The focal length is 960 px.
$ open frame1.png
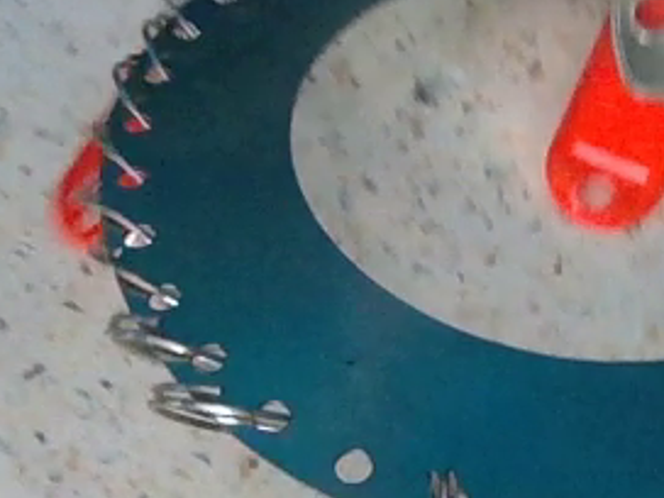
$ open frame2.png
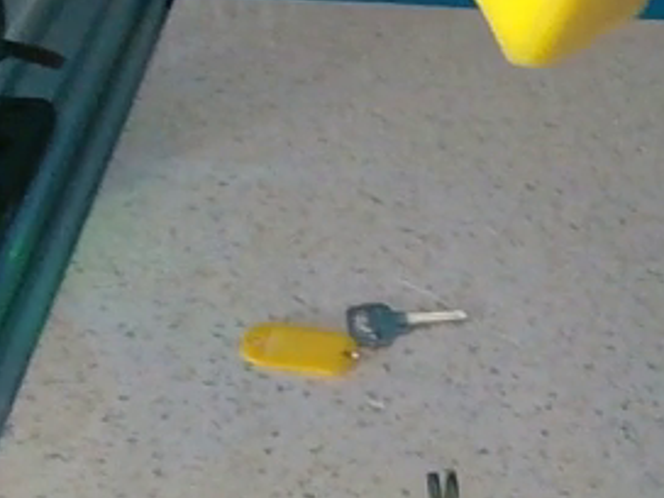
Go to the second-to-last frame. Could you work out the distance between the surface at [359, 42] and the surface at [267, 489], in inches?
about 3.5in
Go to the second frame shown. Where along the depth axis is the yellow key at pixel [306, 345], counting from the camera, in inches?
about 15.7in
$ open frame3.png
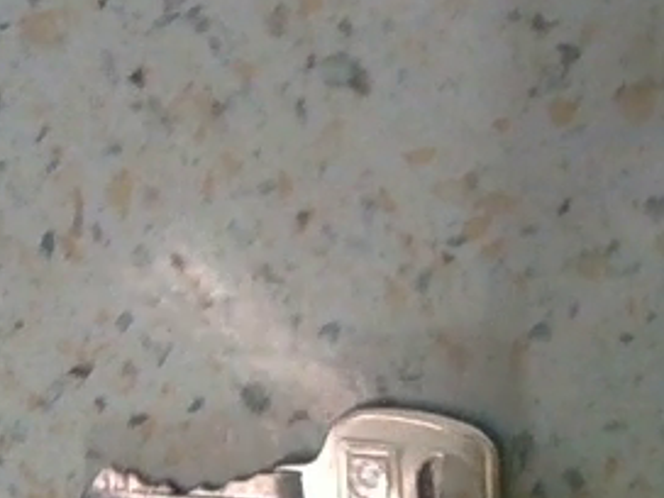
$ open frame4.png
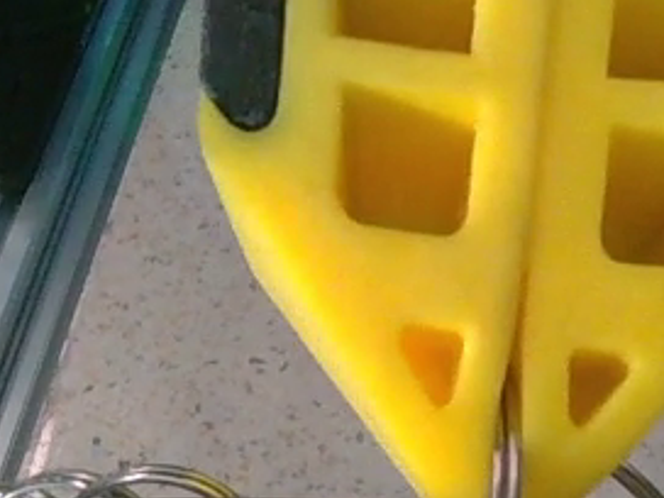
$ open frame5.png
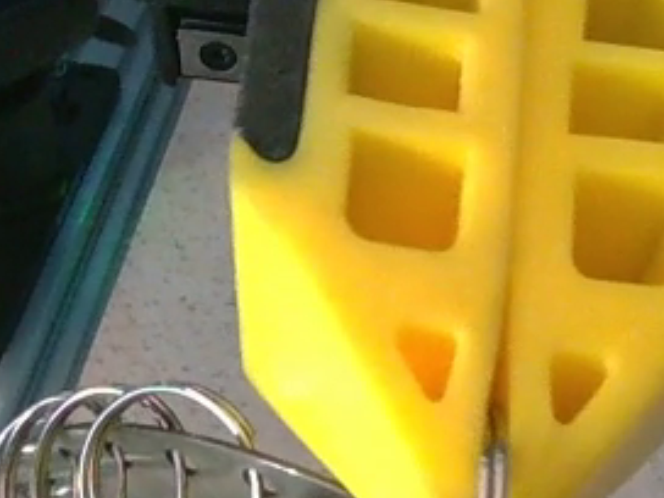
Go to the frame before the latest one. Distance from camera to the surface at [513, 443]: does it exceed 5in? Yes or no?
no
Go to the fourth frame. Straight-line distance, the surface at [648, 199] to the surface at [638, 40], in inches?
about 0.5in
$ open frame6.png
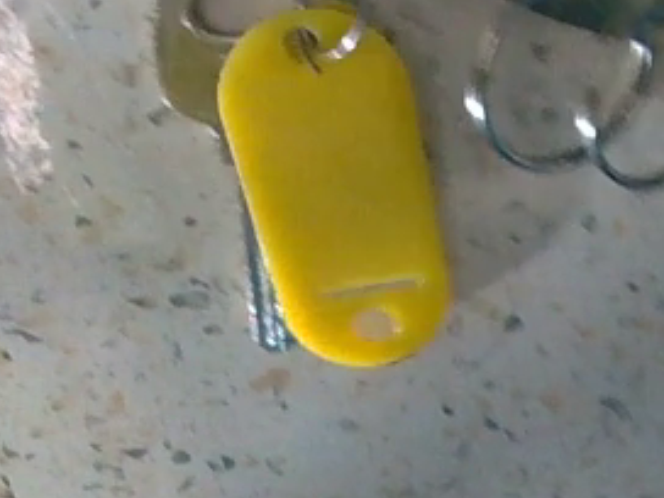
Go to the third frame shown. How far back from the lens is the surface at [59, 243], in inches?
about 4.5in
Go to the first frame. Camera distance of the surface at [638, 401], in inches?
about 4.3in
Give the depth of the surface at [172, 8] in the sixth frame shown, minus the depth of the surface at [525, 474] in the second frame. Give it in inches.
-9.5in
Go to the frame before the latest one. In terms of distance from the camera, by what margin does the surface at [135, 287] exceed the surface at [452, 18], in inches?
about 14.0in
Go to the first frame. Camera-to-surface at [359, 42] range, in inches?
about 7.5in
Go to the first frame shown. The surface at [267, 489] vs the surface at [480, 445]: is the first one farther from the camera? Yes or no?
yes
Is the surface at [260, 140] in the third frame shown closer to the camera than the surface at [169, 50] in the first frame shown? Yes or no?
yes
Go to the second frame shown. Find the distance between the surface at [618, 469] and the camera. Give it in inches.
about 13.9in
